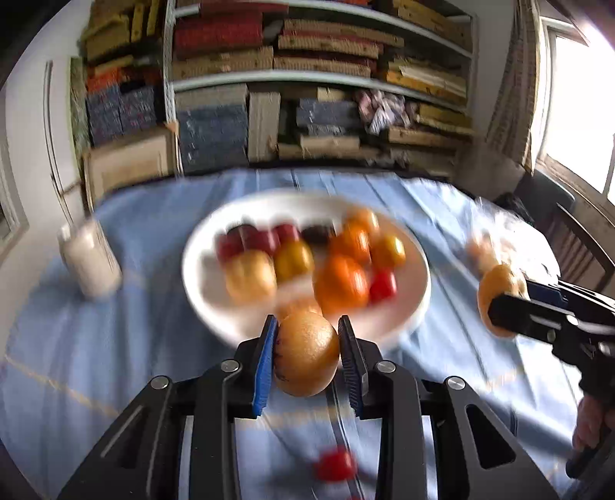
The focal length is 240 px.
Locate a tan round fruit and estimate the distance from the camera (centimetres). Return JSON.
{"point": [306, 354], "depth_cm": 10.1}
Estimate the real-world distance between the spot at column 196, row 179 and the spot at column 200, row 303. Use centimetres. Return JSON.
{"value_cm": 40.3}
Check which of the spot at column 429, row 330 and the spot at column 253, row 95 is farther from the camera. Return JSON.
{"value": "spot at column 253, row 95"}
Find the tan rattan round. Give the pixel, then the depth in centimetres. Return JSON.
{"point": null, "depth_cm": null}
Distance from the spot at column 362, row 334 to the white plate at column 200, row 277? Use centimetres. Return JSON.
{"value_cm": 16.2}
